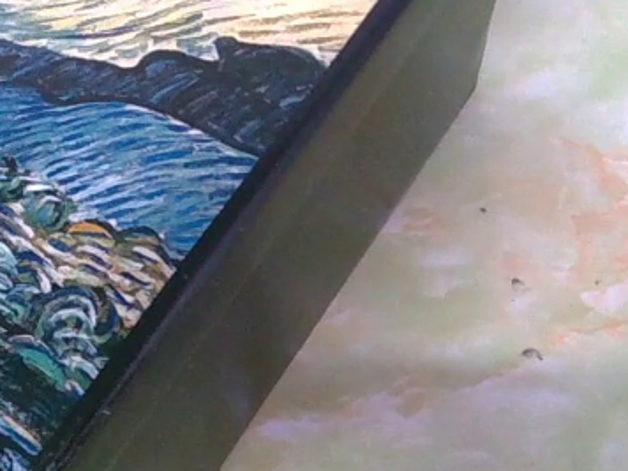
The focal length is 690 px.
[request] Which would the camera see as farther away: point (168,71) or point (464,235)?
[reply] point (464,235)
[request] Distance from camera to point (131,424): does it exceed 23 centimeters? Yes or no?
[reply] no
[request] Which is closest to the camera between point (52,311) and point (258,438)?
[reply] point (52,311)
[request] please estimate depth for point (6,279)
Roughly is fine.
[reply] 10 centimeters
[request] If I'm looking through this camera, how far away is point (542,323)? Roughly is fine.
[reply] 17 centimeters
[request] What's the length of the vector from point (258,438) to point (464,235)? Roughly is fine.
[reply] 8 centimeters
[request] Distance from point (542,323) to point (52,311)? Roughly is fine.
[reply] 12 centimeters
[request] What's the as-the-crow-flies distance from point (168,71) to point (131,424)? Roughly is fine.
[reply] 6 centimeters
